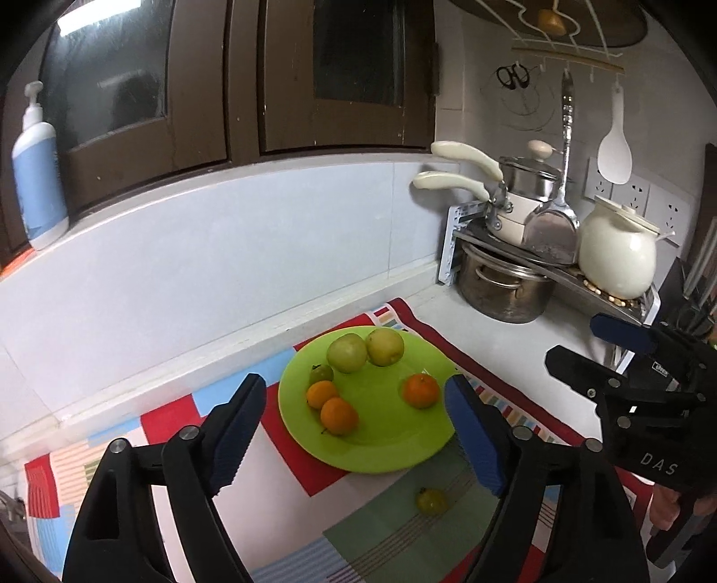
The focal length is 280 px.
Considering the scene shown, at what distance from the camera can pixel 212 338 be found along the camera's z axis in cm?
31.4

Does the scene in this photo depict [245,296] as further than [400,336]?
No

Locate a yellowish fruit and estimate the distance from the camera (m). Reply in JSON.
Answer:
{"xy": [433, 501], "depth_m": 0.194}

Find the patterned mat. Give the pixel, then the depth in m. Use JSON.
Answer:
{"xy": [287, 480], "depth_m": 0.233}

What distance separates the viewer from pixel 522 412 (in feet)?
0.948

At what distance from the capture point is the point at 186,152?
0.246m

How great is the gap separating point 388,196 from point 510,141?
0.306 meters

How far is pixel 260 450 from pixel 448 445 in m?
0.208

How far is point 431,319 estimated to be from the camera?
0.456 metres

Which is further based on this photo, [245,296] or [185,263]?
[245,296]

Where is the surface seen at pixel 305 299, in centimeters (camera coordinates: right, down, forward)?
(-7.0, -0.6, 38.6)

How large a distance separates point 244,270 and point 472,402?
28.6 cm

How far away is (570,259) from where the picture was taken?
0.327 meters

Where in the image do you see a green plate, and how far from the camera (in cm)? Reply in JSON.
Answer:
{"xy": [381, 453], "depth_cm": 24.9}

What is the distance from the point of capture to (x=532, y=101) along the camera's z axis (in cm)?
32.6

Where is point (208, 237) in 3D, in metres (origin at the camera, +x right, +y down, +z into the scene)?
(-0.156, -0.072, 0.258)

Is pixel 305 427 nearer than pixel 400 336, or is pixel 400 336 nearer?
pixel 305 427

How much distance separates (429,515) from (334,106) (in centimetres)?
51.3

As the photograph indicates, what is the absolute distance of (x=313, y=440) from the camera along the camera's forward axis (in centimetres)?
25.8

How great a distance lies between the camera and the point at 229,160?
290mm
